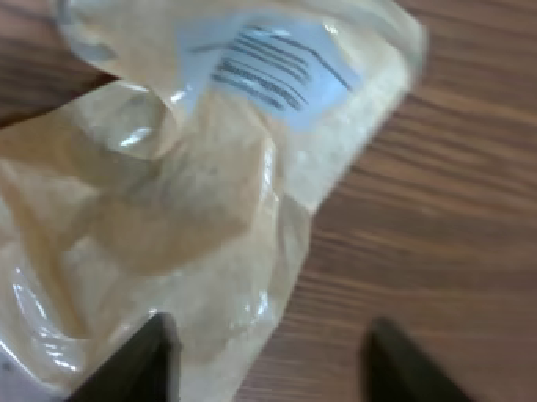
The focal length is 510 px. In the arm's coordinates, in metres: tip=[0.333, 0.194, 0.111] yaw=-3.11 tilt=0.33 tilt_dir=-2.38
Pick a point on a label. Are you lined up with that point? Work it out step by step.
Label: pixel (263, 55)
Going straight down, the gripper lands at: (214, 223)
Offset right in the image ≈ 0.017 m
Offset up in the image ≈ 0.052 m
Image right, in the arm's axes = (cos(yaw), sin(yaw)) = (cos(-3.11), sin(-3.11)) = (-1.000, -0.032)
Image up, in the arm's axes = (-sin(yaw), cos(yaw)) = (0.032, -1.000)
Move = offset right × image right + offset up × image up = 0.017 × (-1.000, -0.032) + 0.052 × (0.032, -1.000) = (-0.015, -0.053) m
Target = tip + move = (0.333, 0.194) + (-0.015, -0.053) = (0.318, 0.141) m
Length of the move = √((-0.015)² + (-0.053)²) = 0.055 m
Lined up (within 0.02 m)? 0.055 ≥ 0.02, so no
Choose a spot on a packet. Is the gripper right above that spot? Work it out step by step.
Packet: pixel (116, 212)
Going straight down, the gripper lands at: (214, 223)
Offset right in the image ≈ -0.029 m
Offset up in the image ≈ 0.004 m
Image right, in the arm's axes = (cos(yaw), sin(yaw)) = (cos(-3.11), sin(-3.11)) = (-1.000, -0.032)
Image up, in the arm's axes = (-sin(yaw), cos(yaw)) = (0.032, -1.000)
Move = offset right × image right + offset up × image up = -0.029 × (-1.000, -0.032) + 0.004 × (0.032, -1.000) = (0.029, -0.003) m
Target = tip + move = (0.333, 0.194) + (0.029, -0.003) = (0.362, 0.191) m
Length of the move = √(0.029² + (-0.003)²) = 0.029 m
Lined up (within 0.02 m)? 0.029 ≥ 0.02, so no
